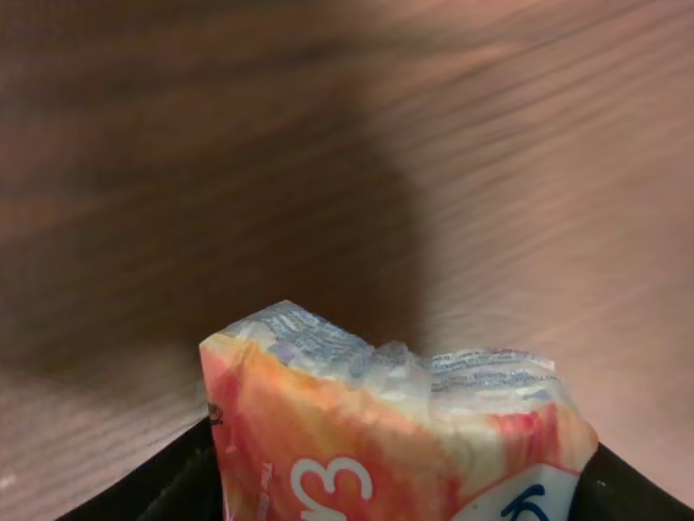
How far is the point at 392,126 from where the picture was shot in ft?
0.395

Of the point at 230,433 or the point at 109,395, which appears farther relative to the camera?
the point at 109,395

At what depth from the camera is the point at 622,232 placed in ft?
0.437

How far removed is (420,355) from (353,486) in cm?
6.7

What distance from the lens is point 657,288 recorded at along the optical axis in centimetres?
13.7

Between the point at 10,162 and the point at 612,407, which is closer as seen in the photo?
the point at 10,162

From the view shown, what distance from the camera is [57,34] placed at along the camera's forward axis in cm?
10.8

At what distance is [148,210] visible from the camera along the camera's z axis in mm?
114

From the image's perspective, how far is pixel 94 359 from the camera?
11.6 cm

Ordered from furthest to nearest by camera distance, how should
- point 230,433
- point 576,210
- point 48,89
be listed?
point 576,210
point 48,89
point 230,433

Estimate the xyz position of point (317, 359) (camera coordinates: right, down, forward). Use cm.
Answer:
(-0.4, 1.5, 7.3)

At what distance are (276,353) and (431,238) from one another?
0.212 feet

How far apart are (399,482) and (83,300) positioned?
0.291ft

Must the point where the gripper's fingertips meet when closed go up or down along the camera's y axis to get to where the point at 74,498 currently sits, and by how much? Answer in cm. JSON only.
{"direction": "down", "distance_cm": 2.5}

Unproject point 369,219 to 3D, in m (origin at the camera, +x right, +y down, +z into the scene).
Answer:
(0.006, -0.011, 0.122)

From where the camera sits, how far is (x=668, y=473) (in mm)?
146

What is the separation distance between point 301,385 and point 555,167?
9.9cm

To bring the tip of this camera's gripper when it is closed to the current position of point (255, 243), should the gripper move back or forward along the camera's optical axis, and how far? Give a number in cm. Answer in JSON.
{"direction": "forward", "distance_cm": 2.4}

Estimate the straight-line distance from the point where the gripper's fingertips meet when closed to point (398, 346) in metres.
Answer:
0.034

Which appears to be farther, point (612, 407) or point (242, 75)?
point (612, 407)

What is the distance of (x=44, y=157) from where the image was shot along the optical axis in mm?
110

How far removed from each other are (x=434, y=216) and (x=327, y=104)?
1.56 inches

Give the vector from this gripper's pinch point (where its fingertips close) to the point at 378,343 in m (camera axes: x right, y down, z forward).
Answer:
(0.002, -0.012, 0.031)

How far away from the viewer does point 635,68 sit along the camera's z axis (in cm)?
12.9

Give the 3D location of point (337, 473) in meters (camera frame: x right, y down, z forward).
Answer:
(-0.001, 0.030, 0.065)

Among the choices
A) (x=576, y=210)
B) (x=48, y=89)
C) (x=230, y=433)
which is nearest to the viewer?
(x=230, y=433)
